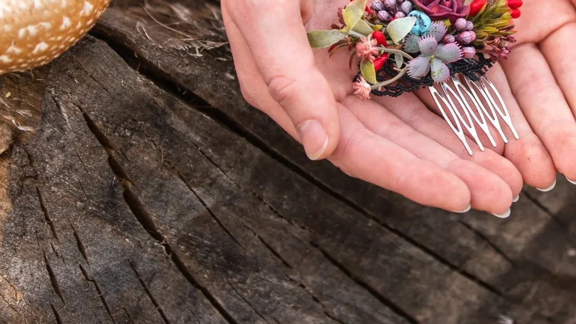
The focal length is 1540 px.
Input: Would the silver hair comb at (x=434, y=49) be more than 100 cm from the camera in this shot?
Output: No
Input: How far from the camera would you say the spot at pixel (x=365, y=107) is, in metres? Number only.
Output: 0.662
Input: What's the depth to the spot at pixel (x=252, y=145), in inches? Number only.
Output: 26.4
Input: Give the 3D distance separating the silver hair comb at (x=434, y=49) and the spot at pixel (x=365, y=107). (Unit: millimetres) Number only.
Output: 42
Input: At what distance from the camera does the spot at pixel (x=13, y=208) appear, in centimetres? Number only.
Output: 63.5
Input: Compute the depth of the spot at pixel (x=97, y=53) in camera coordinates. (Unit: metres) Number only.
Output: 0.653
